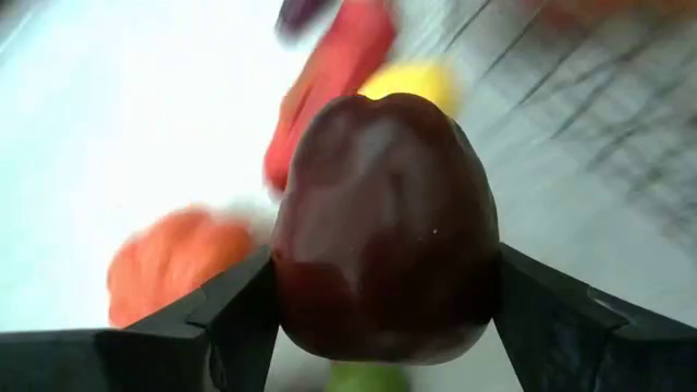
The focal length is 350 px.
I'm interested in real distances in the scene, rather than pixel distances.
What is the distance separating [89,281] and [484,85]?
27.6 centimetres

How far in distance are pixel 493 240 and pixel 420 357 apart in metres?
0.034

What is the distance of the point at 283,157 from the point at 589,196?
180mm

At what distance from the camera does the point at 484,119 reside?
8.31 inches

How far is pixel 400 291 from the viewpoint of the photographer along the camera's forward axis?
7.6cm

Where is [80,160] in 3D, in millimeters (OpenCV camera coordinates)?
(-175, -25, 225)

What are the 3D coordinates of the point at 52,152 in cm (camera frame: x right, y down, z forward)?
(-19.3, -3.0, 22.5)

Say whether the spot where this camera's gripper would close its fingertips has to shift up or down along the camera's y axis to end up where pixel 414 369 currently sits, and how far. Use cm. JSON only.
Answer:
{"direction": "down", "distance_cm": 8.4}

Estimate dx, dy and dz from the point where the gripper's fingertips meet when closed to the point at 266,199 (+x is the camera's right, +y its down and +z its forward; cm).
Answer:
(-6.3, -1.9, 10.9)

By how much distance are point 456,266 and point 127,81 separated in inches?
9.40

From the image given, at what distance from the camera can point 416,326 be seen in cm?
7.8

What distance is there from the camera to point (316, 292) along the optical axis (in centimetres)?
8.0

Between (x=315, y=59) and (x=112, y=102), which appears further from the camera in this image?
(x=112, y=102)

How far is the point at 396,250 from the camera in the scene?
0.075 metres

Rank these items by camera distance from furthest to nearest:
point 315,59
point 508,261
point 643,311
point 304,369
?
point 304,369 → point 315,59 → point 508,261 → point 643,311

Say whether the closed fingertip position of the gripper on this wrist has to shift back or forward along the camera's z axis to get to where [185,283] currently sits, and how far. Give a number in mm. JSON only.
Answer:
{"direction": "forward", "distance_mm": 41}

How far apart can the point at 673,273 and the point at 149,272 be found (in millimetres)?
283

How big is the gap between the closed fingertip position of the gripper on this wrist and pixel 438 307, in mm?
33

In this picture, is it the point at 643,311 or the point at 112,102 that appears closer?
the point at 643,311

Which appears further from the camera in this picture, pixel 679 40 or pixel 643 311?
pixel 679 40

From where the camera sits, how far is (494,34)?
0.212m

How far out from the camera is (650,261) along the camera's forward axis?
20.5 centimetres

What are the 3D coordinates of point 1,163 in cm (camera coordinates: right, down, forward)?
(-22.8, -2.3, 22.7)

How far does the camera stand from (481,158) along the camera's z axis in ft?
0.693

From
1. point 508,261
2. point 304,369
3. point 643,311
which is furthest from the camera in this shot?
point 304,369

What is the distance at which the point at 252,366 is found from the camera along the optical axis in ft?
0.251

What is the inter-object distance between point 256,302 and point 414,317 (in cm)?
3.5
